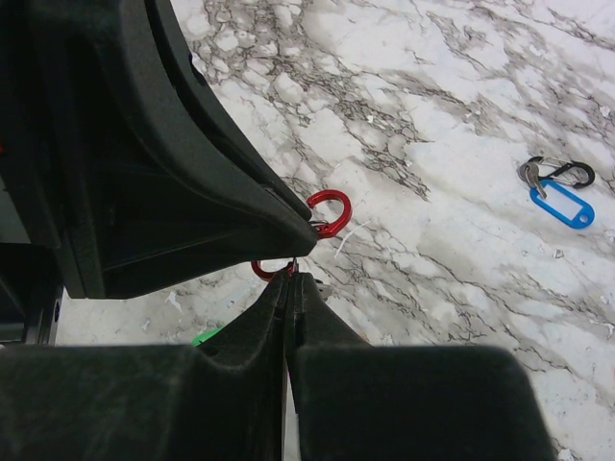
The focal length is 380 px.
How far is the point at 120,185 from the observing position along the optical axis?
9.8 cm

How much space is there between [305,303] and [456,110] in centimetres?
29.5

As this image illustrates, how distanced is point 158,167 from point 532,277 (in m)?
0.28

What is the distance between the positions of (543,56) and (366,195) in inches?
9.05

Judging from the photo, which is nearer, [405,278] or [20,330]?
[20,330]

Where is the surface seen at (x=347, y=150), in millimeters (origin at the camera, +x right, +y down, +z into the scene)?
(33, -70, 323)

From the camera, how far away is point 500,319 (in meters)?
0.26

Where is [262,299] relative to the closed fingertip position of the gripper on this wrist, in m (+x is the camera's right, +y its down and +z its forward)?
(-0.007, 0.001, -0.039)

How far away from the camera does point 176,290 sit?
0.28m

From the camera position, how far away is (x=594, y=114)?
326 mm

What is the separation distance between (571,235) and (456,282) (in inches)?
3.85

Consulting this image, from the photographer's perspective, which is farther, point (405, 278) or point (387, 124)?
point (387, 124)

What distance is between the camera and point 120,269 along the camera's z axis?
0.12 metres

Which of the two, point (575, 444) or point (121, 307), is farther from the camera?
point (121, 307)

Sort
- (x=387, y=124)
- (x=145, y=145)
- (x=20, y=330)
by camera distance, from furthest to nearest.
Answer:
(x=387, y=124)
(x=20, y=330)
(x=145, y=145)

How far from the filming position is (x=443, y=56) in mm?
361

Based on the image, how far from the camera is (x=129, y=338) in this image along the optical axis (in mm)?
269

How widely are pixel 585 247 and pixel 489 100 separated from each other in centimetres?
14.9

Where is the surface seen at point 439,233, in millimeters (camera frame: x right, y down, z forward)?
(100, 1, 289)

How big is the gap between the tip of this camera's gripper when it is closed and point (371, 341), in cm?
13.4

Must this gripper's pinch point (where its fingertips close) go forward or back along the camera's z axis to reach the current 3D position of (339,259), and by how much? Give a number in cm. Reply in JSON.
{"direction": "forward", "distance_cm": 13.6}

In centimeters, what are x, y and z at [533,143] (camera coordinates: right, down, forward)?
(19.0, -7.5, 31.7)

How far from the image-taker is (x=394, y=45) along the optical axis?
370 mm

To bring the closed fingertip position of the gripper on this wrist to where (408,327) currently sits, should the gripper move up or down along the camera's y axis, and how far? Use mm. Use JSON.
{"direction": "down", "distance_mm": 48}

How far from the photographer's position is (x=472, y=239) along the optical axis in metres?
0.29

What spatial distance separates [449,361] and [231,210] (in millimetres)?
94

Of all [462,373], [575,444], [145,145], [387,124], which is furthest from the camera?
[387,124]
